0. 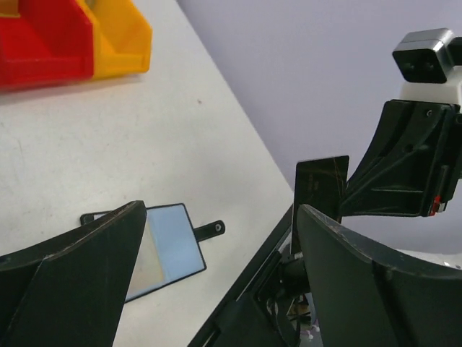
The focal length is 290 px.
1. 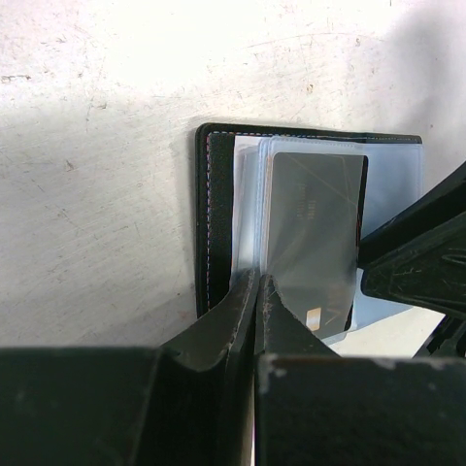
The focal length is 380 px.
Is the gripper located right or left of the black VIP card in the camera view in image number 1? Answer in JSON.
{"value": "left"}
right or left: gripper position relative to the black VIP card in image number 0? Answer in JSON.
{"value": "left"}
